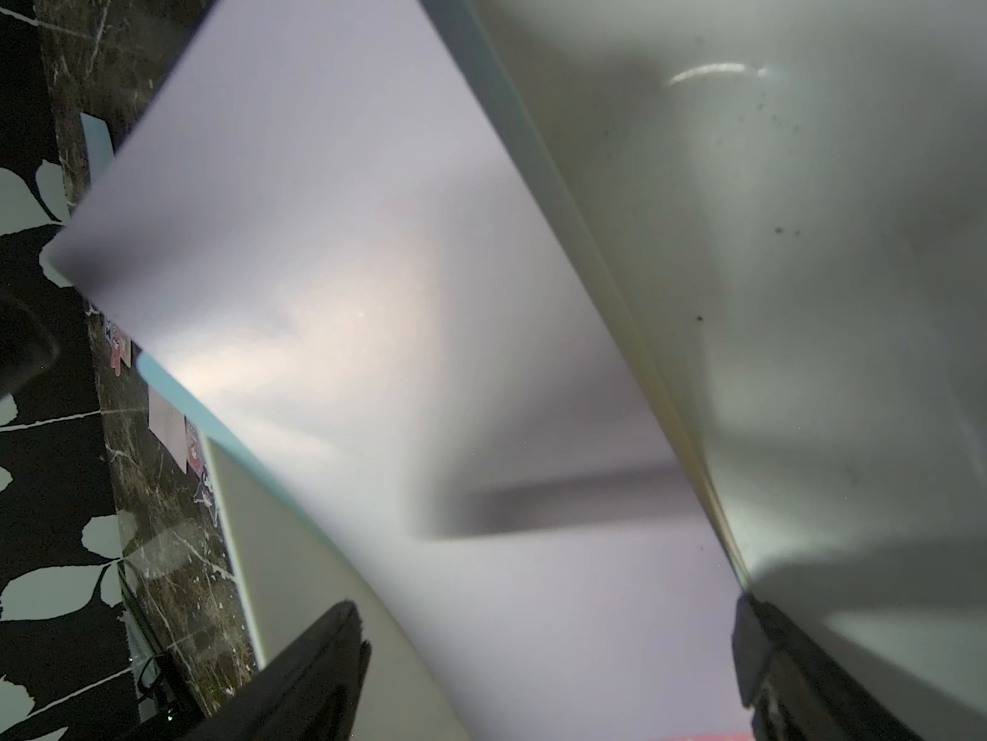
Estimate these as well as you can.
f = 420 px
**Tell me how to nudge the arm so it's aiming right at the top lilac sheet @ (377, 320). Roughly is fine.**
Left by 37mm; up by 59mm.

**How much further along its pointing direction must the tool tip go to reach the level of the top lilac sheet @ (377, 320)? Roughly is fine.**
~21mm.

